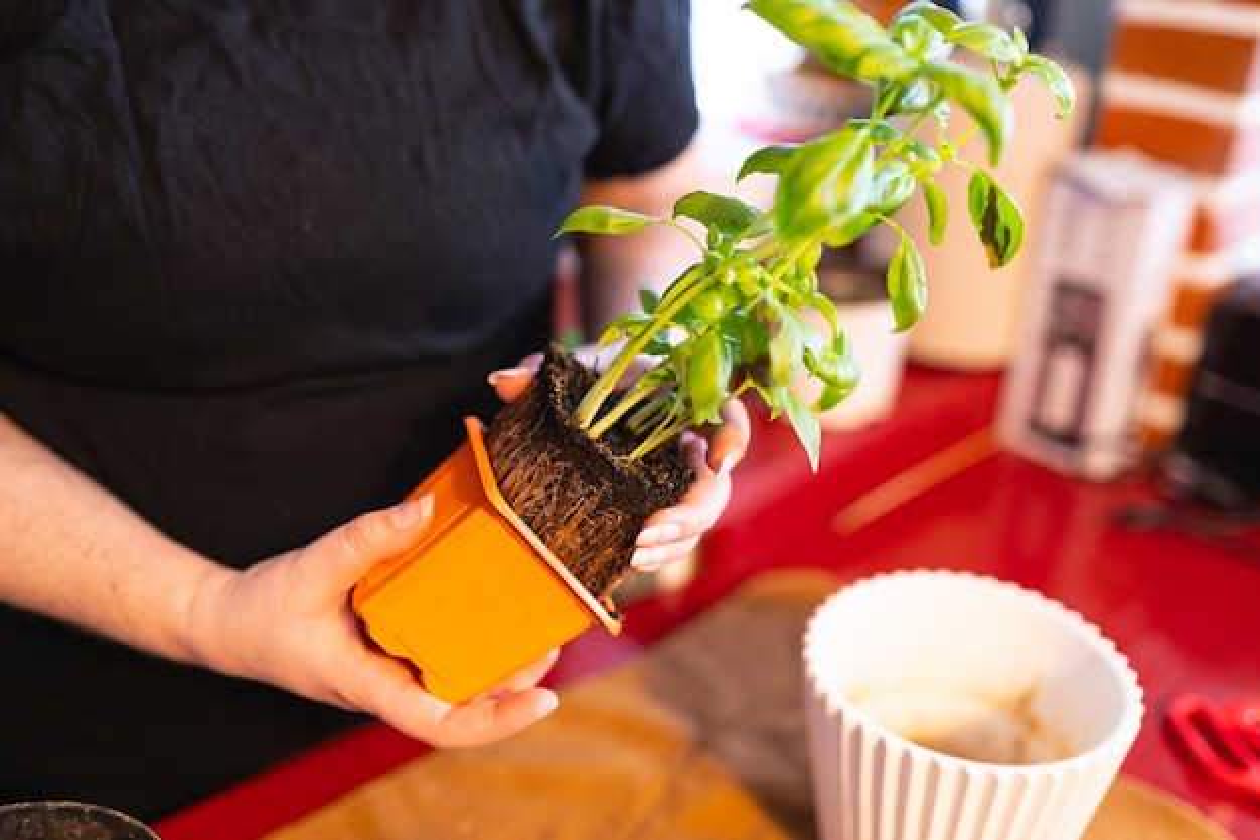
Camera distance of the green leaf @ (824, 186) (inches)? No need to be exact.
28
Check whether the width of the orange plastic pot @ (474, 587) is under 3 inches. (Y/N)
N.
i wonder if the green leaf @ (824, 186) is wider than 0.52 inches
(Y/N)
Y.
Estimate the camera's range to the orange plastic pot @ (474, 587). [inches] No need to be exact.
34
